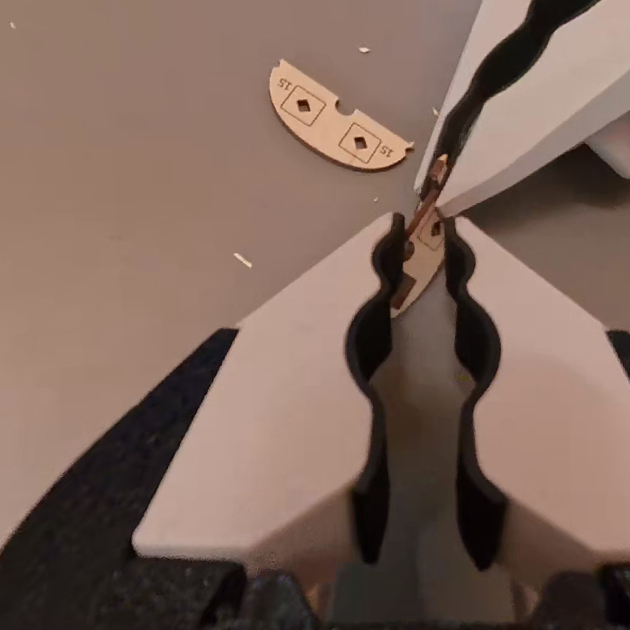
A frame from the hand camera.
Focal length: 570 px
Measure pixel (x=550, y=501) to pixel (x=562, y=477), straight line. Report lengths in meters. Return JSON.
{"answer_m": 0.004}
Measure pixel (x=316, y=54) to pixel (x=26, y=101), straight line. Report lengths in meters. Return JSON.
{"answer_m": 0.076}
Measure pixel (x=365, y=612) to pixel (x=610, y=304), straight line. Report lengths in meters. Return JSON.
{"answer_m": 0.113}
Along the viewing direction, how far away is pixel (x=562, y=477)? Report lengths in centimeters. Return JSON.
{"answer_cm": 6.8}
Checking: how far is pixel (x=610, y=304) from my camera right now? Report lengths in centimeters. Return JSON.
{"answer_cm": 16.8}
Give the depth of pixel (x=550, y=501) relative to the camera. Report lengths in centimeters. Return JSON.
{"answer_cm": 6.6}
